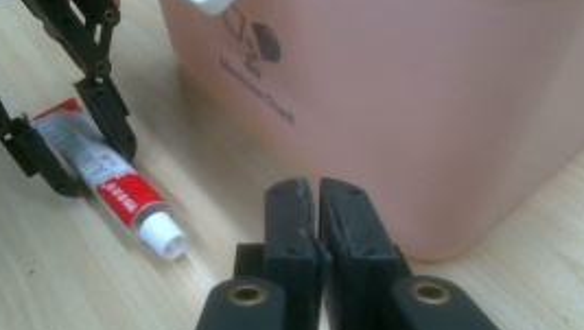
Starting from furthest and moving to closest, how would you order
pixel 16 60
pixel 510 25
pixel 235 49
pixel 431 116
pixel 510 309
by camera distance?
pixel 16 60 → pixel 235 49 → pixel 510 309 → pixel 431 116 → pixel 510 25

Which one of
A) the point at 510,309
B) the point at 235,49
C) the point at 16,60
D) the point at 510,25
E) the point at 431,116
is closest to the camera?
the point at 510,25

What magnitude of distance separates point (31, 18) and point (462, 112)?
1.041 ft

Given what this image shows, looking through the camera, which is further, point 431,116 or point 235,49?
point 235,49

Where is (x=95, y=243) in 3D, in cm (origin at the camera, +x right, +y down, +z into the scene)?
(-8.8, 3.5, 20.6)

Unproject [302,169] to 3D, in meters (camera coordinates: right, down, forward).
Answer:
(0.005, 0.002, 0.230)

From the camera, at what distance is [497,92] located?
12.5 cm

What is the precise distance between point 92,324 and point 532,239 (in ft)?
0.60

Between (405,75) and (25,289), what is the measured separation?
173mm

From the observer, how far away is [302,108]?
191 mm

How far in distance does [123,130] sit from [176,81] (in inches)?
2.58

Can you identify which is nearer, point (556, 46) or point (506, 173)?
point (556, 46)

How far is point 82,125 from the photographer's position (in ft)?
0.78

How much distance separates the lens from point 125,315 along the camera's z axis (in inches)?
7.25

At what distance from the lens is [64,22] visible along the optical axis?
0.621ft

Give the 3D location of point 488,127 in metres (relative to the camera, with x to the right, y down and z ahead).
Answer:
(0.054, -0.010, 0.134)

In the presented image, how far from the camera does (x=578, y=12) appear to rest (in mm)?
107

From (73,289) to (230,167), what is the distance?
0.09m

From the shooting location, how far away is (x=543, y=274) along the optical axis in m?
0.19

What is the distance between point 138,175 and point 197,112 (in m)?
0.06

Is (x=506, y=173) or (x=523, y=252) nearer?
(x=506, y=173)

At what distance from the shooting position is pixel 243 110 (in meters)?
0.24

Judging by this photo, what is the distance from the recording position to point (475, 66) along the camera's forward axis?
12.0 centimetres
